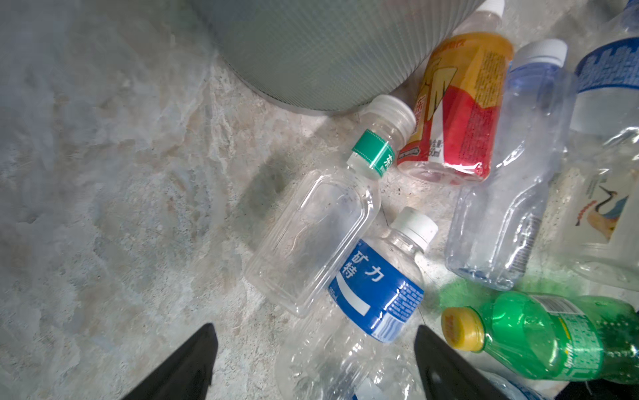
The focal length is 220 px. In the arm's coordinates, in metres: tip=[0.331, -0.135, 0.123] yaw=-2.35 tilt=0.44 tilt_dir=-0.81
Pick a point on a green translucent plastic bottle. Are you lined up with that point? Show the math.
Green translucent plastic bottle: pixel (555, 338)
Where the gripper would land: (313, 257)
Offset right in the image ~ 0.184 m
Offset up in the image ~ -0.048 m
Image right, in the arm's axes = (cos(yaw), sin(yaw)) = (cos(-2.35), sin(-2.35)) = (-0.703, -0.711)
Image up, in the arm's axes = (-sin(yaw), cos(yaw)) = (0.711, -0.703)
Move = offset right * image right + offset up * image up = 0.184 * (-0.703, -0.711) + (-0.048) * (0.711, -0.703) = (-0.163, -0.097) m
New position = tip + move = (0.331, -0.135) + (-0.163, -0.097) = (0.168, -0.232) m
Length of the move = sqrt((-0.163)**2 + (-0.097)**2) = 0.190 m
Lined up (within 0.02 m)? 0.190 >= 0.02, so no
